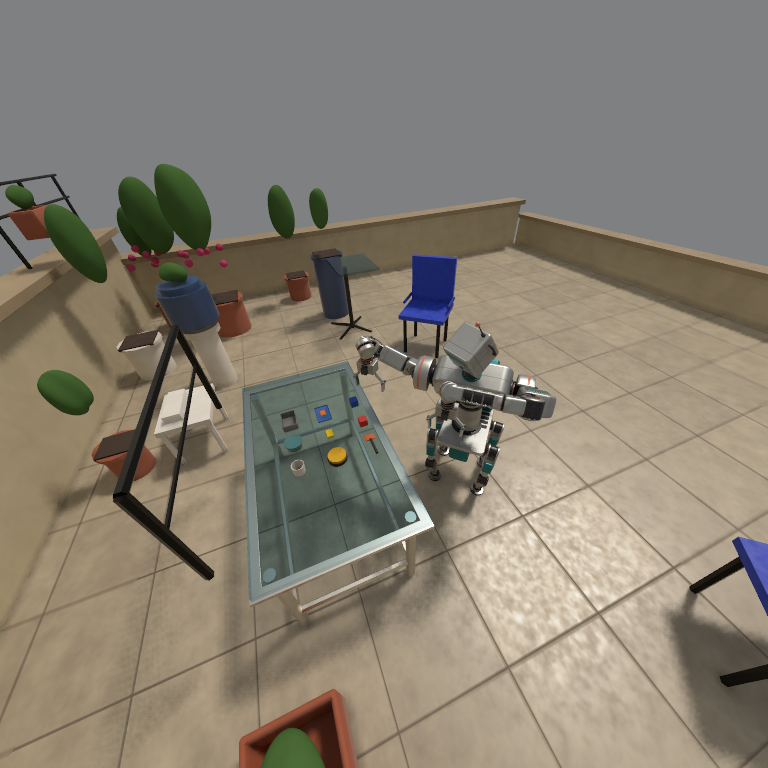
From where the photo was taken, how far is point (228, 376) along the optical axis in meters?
3.397

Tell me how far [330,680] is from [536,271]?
20.453 feet

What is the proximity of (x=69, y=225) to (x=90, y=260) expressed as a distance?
11.60 inches

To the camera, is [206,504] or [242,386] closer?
[206,504]

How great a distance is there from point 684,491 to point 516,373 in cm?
161.8

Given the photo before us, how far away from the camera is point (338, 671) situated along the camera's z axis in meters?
1.556

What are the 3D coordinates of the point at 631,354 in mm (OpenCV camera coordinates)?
(2841, -339, 3491)

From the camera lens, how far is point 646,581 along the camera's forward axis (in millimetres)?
1782

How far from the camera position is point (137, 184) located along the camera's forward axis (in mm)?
3485

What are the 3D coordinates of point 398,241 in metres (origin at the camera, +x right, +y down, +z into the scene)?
(0.282, -2.768, 5.908)

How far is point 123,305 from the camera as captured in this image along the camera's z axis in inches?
165.64

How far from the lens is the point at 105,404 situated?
3244mm

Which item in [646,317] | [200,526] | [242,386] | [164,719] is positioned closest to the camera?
[164,719]

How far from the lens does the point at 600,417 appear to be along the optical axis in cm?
278.1

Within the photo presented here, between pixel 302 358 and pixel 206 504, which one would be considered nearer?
pixel 206 504

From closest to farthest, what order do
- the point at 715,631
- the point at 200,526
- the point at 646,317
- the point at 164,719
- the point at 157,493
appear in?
the point at 164,719 → the point at 715,631 → the point at 200,526 → the point at 157,493 → the point at 646,317

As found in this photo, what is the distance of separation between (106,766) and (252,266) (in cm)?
548.1

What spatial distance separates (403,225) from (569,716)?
631.3 cm

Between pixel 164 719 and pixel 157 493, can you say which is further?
pixel 157 493

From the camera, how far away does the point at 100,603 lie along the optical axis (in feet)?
6.075

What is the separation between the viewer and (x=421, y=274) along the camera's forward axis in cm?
353.0

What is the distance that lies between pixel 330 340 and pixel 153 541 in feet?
9.025

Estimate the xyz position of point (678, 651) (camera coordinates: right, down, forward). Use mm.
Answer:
(1494, 1357, 1543)
